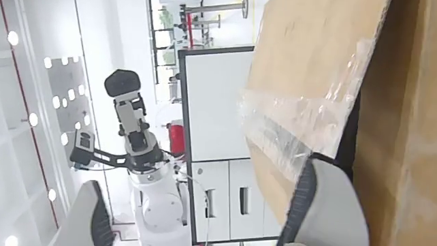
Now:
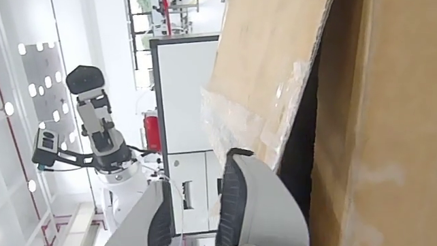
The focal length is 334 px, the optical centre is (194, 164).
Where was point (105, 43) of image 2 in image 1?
[128, 58]
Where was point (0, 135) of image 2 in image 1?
[23, 145]
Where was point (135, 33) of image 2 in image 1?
[156, 48]
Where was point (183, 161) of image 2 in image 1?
[207, 170]
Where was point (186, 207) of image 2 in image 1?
[208, 215]
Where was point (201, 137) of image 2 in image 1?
[227, 144]
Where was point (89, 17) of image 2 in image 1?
[113, 32]
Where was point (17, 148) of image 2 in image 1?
[39, 157]
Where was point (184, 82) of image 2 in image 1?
[210, 92]
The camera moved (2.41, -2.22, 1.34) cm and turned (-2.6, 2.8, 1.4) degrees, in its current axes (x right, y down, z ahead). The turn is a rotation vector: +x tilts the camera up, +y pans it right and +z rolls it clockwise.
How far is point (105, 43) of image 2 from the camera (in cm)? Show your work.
Match in image 1: (128, 58)
Lens distortion: small
Corrected for the turn = (128, 58) rotated by (2.6, -2.8, -1.4) degrees = (107, 42)
Disparity in x = 107 - 105 = 2 px, too small to triangulate
Depth by eye ≈ 569.7 cm
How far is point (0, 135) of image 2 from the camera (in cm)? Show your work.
Match in image 1: (23, 145)
Lens distortion: small
Corrected for the turn = (23, 145) rotated by (2.6, -2.8, -1.4) degrees = (1, 134)
Disparity in x = 1 - 0 = 1 px, too small to triangulate
Depth by eye ≈ 565.1 cm
